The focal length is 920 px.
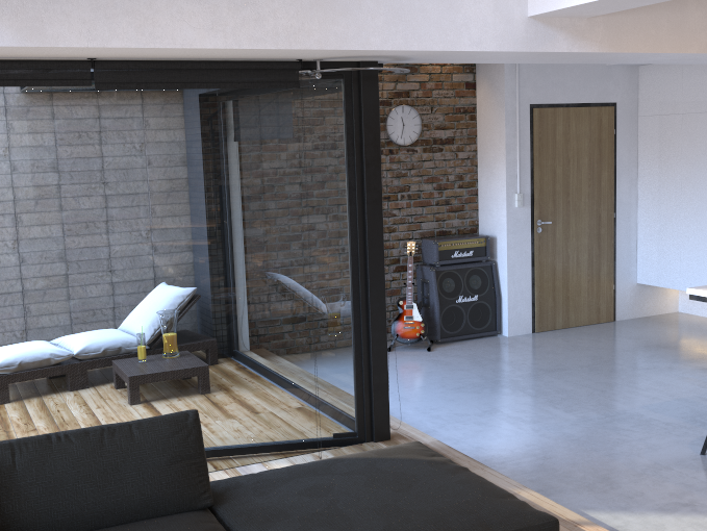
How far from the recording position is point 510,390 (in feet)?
22.1

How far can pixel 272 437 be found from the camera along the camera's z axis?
5019 mm

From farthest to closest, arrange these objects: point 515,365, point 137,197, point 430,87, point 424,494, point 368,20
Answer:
point 430,87 > point 515,365 > point 137,197 > point 368,20 > point 424,494

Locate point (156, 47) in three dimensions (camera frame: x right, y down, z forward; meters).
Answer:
(-0.81, -0.90, 3.84)

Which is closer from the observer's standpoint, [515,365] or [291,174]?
[291,174]

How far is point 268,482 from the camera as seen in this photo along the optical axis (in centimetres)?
349

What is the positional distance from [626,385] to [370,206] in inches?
115

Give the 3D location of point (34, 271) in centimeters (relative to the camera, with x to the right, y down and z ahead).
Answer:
(-163, 3, 473)

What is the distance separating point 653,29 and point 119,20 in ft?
9.28

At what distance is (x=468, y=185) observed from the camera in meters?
8.77

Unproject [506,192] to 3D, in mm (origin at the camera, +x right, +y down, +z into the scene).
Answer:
(1393, -667, 8406)

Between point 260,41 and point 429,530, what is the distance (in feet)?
7.23

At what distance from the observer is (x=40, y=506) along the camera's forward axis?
304 centimetres

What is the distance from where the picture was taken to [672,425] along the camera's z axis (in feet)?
19.0

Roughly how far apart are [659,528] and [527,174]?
184 inches

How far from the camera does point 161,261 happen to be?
4816 mm

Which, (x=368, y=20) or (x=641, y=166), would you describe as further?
(x=641, y=166)

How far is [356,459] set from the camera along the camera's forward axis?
368 cm

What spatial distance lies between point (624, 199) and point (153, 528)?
6.94 metres

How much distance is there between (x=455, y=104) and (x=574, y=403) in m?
3.38

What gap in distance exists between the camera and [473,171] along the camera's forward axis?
28.8ft

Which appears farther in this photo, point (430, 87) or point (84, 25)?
point (430, 87)

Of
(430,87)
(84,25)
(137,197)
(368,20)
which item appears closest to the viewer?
(84,25)
